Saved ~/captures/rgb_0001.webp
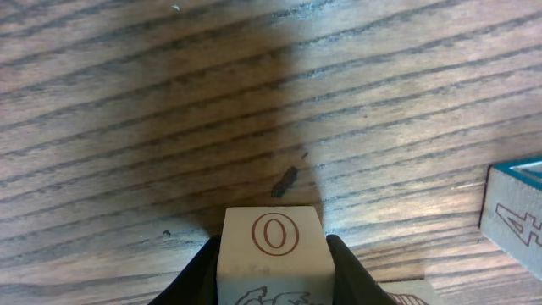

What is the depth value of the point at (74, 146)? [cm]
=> 8.1 centimetres
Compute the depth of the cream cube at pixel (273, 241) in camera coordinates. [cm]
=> 8.4 centimetres
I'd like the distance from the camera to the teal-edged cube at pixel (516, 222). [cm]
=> 9.1 centimetres
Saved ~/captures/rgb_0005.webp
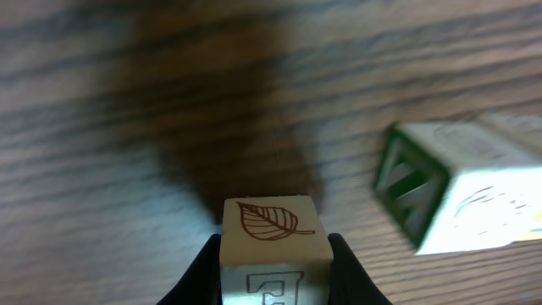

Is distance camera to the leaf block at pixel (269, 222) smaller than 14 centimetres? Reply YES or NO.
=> YES
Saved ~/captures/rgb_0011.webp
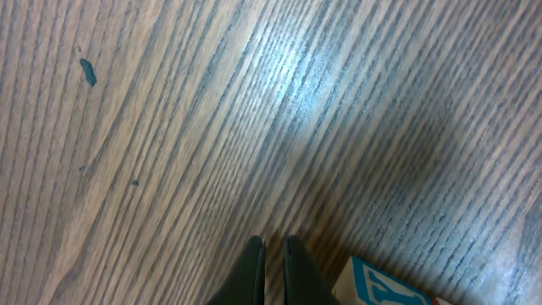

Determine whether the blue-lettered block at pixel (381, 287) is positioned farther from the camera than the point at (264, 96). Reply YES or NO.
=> NO
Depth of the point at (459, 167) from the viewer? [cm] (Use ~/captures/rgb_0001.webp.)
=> 9.8 centimetres
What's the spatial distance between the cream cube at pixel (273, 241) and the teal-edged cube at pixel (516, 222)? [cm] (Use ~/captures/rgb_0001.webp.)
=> 8.2 centimetres
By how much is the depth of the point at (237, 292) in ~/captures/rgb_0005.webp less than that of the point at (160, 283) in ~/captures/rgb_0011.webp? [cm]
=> 5.0 centimetres
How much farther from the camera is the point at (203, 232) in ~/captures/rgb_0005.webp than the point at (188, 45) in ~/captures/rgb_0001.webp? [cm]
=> 2.8 centimetres
